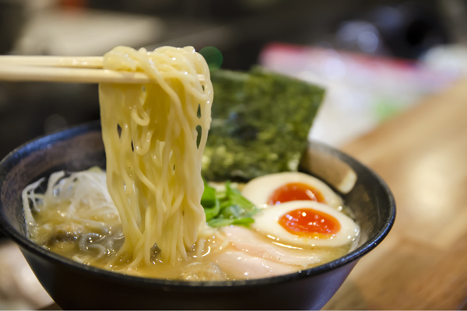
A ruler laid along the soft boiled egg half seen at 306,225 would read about 0.051 meters.
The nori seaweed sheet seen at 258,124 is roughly 0.073 meters across.
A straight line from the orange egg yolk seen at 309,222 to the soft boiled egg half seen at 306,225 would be 0.002 meters long.
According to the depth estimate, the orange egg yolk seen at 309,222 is 0.301 meters from the camera.
